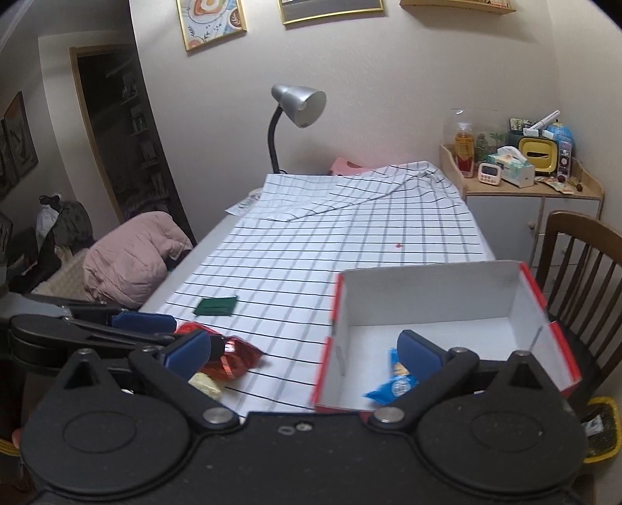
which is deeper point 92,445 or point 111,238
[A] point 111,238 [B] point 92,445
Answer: A
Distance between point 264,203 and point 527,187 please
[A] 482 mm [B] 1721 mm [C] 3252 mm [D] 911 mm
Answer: D
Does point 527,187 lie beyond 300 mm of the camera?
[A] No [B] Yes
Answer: B
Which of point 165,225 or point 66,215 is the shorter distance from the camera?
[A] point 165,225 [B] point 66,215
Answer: A
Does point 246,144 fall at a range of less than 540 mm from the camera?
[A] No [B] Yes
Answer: A
